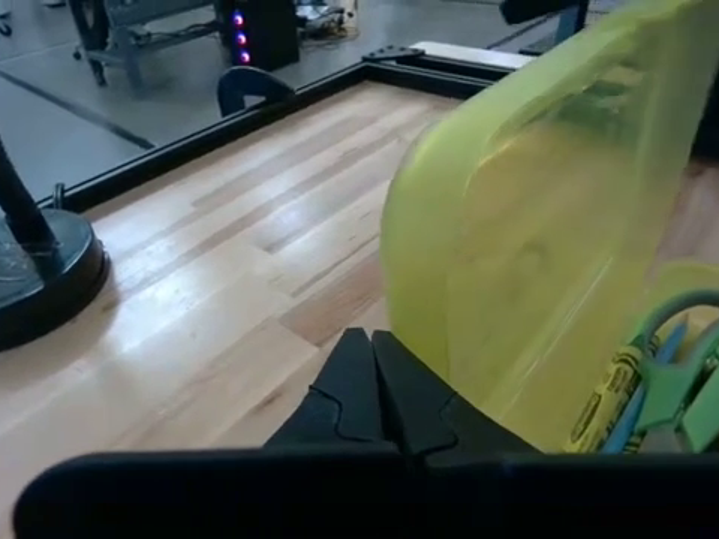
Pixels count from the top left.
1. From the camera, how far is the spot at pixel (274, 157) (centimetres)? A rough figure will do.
I'd estimate 48 cm.
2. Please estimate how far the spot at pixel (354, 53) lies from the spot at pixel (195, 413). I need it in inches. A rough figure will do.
Approximately 154 in.
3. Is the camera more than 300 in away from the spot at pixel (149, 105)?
no
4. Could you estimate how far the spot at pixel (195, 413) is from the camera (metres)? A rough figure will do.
Estimated at 0.25 m.
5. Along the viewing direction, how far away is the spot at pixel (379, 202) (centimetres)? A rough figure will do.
About 40 cm from the camera.
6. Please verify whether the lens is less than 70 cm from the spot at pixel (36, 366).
yes
